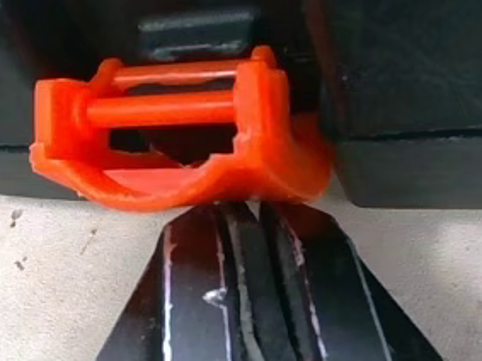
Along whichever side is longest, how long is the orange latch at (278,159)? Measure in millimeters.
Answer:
33 mm
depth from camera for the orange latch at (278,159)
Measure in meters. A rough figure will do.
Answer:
0.07 m
